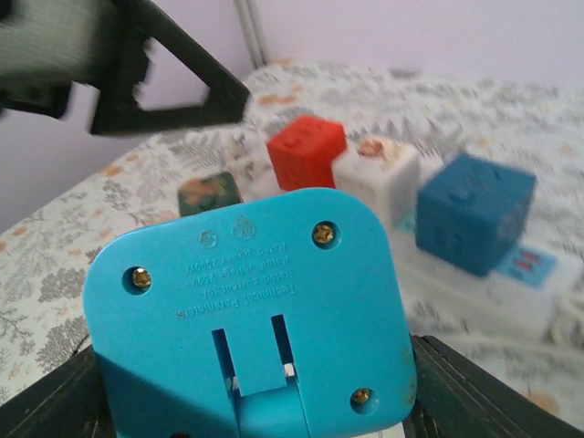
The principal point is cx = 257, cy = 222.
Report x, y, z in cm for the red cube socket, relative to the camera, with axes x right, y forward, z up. (4.6, 37.3, 7.2)
